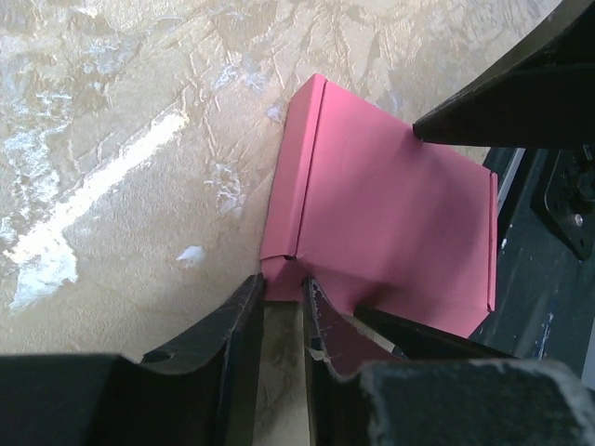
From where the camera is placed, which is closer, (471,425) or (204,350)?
(471,425)

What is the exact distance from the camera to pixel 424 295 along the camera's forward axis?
6.63 inches

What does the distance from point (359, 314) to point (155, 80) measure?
0.128 m

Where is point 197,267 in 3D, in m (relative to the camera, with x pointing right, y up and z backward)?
(-0.042, -0.016, -0.142)

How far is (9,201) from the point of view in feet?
0.378

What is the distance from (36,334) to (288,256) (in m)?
0.086

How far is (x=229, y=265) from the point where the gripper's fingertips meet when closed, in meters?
0.024

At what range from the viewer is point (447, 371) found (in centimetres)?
3.3

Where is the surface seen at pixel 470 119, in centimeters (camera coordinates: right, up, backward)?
(7.1, 4.5, -15.2)

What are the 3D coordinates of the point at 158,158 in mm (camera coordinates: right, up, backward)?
(-57, 26, -141)

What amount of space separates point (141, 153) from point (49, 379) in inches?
4.73

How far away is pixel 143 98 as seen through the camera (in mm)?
141

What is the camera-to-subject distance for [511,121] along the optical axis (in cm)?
14.4

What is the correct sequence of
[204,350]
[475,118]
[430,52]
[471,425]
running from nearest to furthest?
1. [471,425]
2. [204,350]
3. [475,118]
4. [430,52]

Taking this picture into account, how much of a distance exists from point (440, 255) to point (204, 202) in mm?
114

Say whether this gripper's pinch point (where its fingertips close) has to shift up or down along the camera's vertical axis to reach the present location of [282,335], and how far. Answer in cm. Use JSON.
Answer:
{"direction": "down", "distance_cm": 2.3}

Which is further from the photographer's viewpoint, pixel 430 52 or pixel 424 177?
pixel 430 52

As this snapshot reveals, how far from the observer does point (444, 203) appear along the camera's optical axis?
0.185 meters

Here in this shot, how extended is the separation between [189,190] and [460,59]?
0.220m

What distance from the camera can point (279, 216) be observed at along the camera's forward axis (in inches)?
5.83

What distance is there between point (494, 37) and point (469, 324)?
23.4 centimetres

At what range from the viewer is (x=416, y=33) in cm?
23.5

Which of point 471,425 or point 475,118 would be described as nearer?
point 471,425

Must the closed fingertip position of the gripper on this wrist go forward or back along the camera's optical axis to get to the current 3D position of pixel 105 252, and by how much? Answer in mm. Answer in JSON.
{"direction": "back", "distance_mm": 21}

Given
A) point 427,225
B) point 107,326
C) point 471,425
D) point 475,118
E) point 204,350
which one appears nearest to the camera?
point 471,425

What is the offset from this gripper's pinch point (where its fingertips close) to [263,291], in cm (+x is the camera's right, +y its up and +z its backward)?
(-0.8, -0.2, 0.4)

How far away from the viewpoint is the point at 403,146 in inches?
6.92
